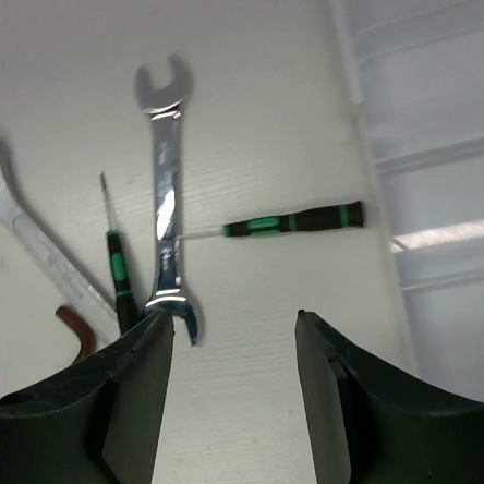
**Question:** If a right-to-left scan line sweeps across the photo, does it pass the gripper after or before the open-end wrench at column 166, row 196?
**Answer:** before

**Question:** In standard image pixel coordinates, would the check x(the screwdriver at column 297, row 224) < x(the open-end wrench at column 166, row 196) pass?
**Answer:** no

